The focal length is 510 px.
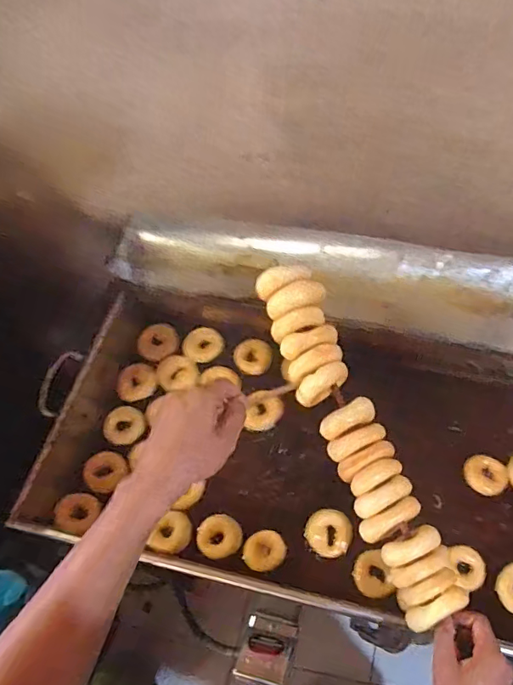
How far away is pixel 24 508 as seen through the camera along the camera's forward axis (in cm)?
82.7

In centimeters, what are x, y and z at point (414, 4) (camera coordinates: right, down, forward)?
(17.5, -34.5, 60.2)

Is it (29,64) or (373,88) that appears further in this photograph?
(29,64)

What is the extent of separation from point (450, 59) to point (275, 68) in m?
0.213

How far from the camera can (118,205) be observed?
986 millimetres

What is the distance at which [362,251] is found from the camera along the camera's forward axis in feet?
2.978

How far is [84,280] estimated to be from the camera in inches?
46.17

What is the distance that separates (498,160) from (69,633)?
75.0 centimetres

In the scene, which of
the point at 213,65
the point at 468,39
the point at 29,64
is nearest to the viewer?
the point at 468,39

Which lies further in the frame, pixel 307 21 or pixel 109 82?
pixel 109 82

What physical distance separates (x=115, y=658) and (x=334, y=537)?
101.7cm

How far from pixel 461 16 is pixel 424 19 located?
3.9cm

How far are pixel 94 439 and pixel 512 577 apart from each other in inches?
29.92

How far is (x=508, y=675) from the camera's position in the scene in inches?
17.72

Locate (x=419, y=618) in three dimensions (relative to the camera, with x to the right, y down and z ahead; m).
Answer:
(0.188, 0.318, 0.512)

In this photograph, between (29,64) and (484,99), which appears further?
(29,64)

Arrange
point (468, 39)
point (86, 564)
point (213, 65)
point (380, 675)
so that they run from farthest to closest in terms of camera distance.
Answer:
point (380, 675) > point (213, 65) > point (468, 39) > point (86, 564)

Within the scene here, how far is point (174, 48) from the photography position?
76.8 centimetres

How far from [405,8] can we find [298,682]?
1.492 metres

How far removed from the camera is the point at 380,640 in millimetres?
1288

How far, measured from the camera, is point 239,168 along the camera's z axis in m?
0.878

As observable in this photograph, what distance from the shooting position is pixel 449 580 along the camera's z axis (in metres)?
0.533

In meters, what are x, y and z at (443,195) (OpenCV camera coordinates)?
(0.285, -0.206, 0.779)
